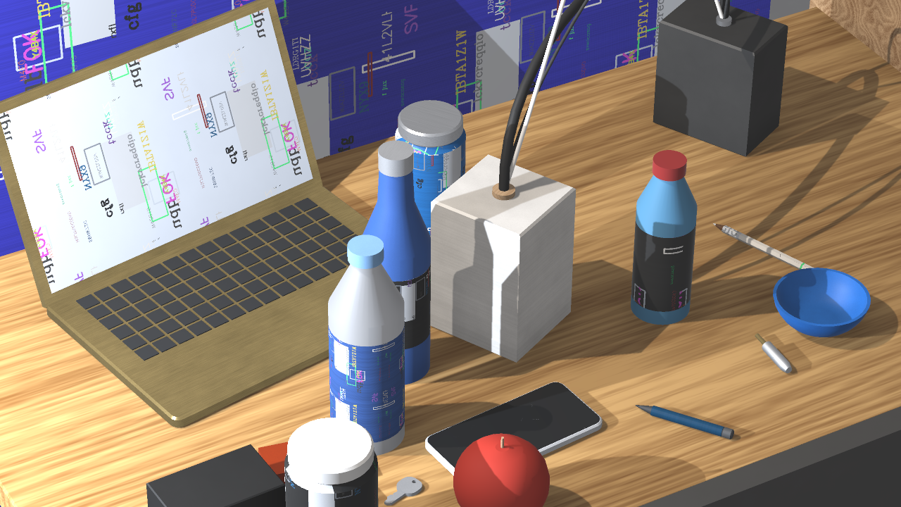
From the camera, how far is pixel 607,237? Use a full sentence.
The camera sees pixel 607,237 at a depth of 2.65m.
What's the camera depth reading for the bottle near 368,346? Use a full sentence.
The camera is separated from the bottle near 368,346 by 2.32m.
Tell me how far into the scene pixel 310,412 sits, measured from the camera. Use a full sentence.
Pixel 310,412 appears at a camera distance of 2.44m.
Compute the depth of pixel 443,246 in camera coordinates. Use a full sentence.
From where the picture was taken, pixel 443,246 is about 2.47m away.
